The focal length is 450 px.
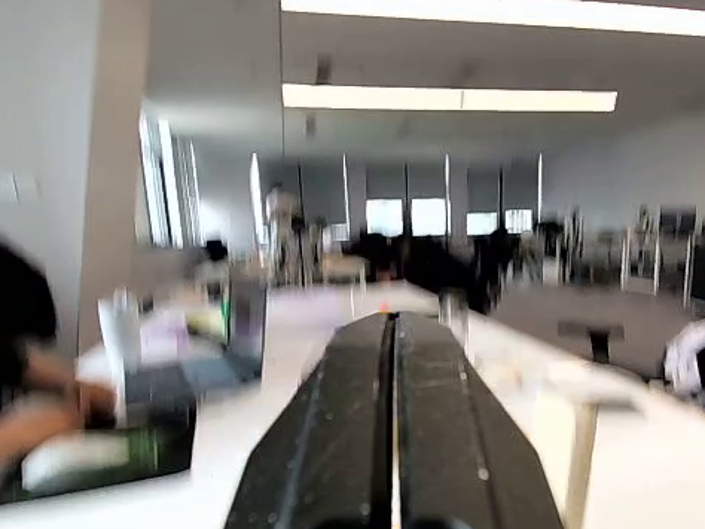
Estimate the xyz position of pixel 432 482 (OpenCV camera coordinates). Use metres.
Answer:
(0.010, 0.027, 0.054)

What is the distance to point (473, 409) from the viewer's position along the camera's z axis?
62mm

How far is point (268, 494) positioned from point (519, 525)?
0.101 feet

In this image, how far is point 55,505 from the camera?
58.1 centimetres

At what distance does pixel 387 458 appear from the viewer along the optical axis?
5.9 cm

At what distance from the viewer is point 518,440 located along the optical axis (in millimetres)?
59

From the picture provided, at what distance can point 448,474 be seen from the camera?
0.054 meters

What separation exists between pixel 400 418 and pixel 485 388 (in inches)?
0.56

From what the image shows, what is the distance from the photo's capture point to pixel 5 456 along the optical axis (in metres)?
0.638

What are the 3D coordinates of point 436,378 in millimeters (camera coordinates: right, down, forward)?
(13, 18, 68)

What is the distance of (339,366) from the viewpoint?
0.072m

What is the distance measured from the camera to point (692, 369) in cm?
137.9

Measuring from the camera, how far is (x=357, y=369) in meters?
0.071

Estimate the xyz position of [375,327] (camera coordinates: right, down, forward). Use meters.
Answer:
(0.004, 0.012, 0.085)
